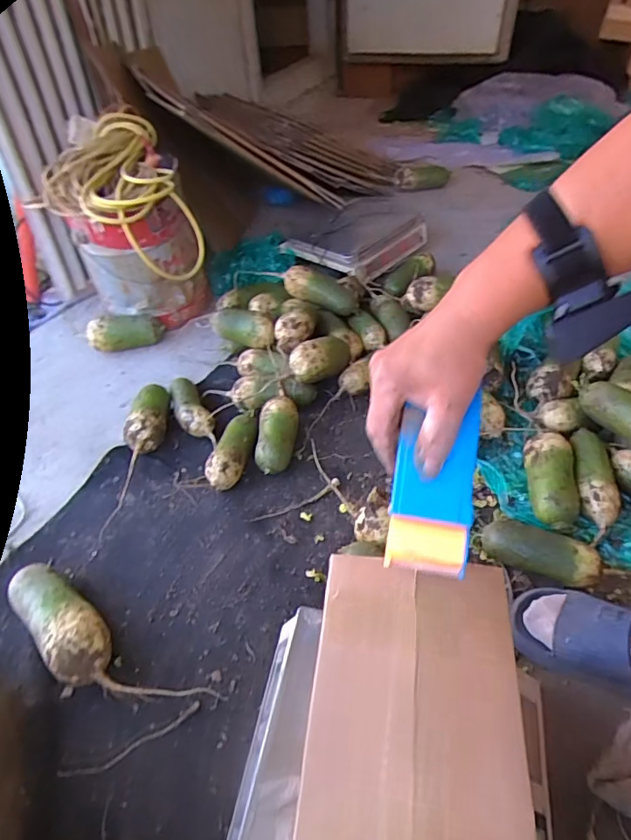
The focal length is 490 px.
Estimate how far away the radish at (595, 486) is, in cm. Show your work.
Edges: (580, 428), (609, 528)
Real size ≈ 16.8 cm
Size in pixels = √((609 - 580)² + (528 - 428)²) = 104 px
Distance = focal length · real size / size in pixels = 490 · 16.8 / 104 = 79.2 cm
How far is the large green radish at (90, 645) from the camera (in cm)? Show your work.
Edges: (38, 562), (220, 698)
Real size ≈ 30.3 cm
Size in pixels = √((220 - 38)² + (698 - 562)²) = 227 px
Distance = focal length · real size / size in pixels = 490 · 30.3 / 227 = 65.4 cm
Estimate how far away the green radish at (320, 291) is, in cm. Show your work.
Edges: (283, 274), (358, 304)
Real size ≈ 18.6 cm
Size in pixels = √((358 - 283)² + (304 - 274)²) = 81 px
Distance = focal length · real size / size in pixels = 490 · 18.6 / 81 = 112.5 cm
